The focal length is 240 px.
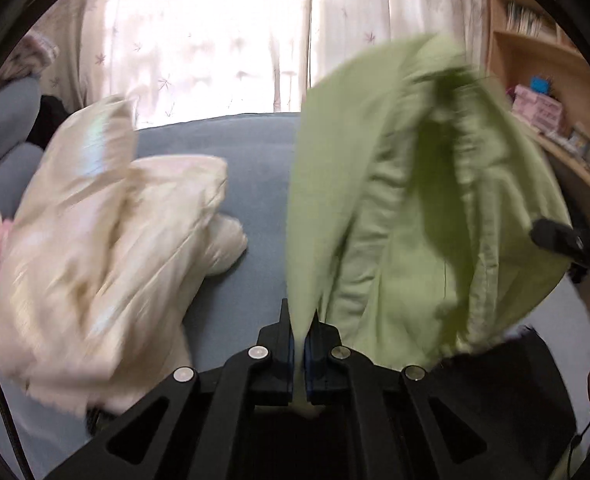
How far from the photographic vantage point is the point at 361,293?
0.143 meters

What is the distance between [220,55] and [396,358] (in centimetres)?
106.5

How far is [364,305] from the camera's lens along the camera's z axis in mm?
141

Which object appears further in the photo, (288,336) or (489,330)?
(489,330)

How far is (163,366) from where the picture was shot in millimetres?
137

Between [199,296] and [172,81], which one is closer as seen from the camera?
[199,296]

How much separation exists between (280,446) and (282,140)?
633 millimetres

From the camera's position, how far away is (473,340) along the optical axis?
12.0cm

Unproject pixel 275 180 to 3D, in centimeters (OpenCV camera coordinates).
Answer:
(-3.5, -11.1, 43.3)

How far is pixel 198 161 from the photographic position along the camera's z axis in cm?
24.5

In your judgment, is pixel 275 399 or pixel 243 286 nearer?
pixel 275 399

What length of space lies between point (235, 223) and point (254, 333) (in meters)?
0.123

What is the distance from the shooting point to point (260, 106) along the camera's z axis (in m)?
0.886

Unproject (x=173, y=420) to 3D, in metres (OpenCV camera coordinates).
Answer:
(-0.030, 0.044, 0.040)

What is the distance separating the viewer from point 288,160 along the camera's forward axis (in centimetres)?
50.6

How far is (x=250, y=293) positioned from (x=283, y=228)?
0.374 ft

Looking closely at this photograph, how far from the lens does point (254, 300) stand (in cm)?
24.8

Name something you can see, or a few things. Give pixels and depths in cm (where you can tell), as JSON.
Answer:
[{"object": "light green garment", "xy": [407, 216]}, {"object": "wooden shelf", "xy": [543, 72]}, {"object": "grey-blue bed", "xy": [252, 150], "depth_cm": 54.2}, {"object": "cream-white puffy jacket", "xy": [101, 247], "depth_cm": 10.8}]
